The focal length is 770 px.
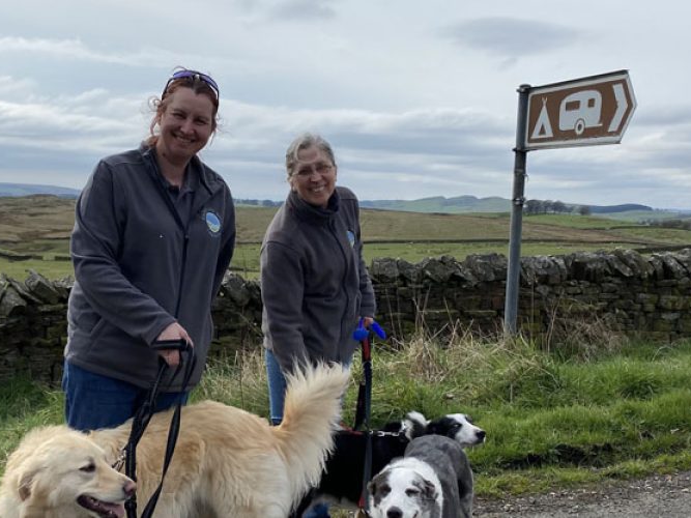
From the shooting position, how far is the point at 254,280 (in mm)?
9634

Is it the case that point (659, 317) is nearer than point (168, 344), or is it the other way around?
point (168, 344)

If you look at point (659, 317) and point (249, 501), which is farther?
point (659, 317)

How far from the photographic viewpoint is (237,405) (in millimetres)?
6606

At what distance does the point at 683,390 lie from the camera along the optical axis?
7.30 metres

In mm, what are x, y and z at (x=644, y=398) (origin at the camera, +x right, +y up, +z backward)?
(2624, -1236, -7184)

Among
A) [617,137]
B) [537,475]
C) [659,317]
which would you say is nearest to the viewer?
[537,475]

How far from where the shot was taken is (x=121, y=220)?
3006mm

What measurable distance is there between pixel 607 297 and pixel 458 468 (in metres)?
7.39

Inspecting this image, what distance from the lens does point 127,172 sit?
3.03 metres

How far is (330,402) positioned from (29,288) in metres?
6.15

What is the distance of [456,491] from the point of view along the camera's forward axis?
433 centimetres

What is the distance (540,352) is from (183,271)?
5.49 meters

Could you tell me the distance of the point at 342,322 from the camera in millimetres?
4376

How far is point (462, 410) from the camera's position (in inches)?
261

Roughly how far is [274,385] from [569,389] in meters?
3.79

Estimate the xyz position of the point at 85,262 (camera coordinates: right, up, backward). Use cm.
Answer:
(-101, -1, -289)

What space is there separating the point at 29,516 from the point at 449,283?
8324 mm

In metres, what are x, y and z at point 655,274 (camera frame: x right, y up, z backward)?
(4.41, -0.22, -11.69)

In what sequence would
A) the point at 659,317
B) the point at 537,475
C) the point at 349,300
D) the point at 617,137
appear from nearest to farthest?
1. the point at 349,300
2. the point at 537,475
3. the point at 617,137
4. the point at 659,317

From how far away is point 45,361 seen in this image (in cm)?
860

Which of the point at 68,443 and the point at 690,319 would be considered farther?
the point at 690,319

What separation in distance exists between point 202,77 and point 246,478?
1.68m
